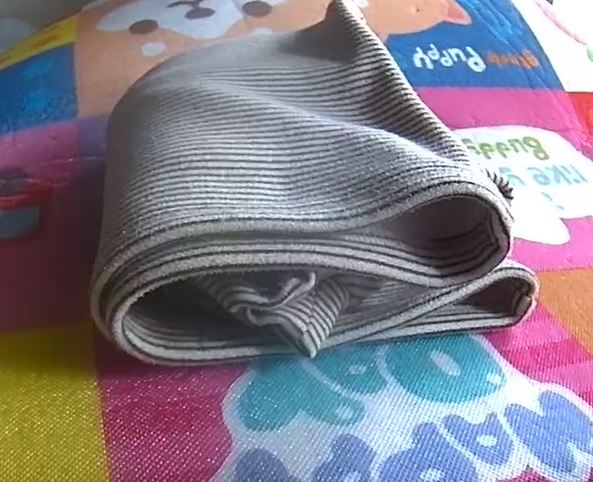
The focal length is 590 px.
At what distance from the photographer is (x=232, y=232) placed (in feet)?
0.591

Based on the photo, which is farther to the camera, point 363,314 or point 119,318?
point 363,314

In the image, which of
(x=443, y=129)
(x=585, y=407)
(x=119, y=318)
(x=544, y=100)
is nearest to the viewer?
(x=119, y=318)

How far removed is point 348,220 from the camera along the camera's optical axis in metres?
0.189

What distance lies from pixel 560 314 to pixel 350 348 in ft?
0.361

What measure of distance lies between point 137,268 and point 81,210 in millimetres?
150

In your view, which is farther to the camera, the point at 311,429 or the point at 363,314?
the point at 363,314

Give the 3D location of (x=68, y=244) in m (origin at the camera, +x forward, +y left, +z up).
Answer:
(0.272, 0.108, 0.000)

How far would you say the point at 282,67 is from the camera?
0.276 meters

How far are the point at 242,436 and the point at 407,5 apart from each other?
1.356ft

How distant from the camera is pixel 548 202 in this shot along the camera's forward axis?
37.2cm

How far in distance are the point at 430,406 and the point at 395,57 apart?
315 millimetres

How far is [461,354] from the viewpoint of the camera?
222 mm

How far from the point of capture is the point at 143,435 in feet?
0.563

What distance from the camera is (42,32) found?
0.478 meters

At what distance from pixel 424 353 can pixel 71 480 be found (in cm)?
13.5

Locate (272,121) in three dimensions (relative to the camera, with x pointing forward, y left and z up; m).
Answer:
(0.235, 0.009, 0.048)

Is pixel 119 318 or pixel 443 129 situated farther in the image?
pixel 443 129

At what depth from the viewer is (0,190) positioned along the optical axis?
32.4 cm

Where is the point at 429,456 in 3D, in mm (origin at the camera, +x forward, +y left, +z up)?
(175, -43, -66)

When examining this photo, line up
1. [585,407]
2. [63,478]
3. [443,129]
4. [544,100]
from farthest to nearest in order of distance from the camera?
1. [544,100]
2. [443,129]
3. [585,407]
4. [63,478]

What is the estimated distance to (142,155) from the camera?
0.221m

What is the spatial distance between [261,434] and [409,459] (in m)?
0.047
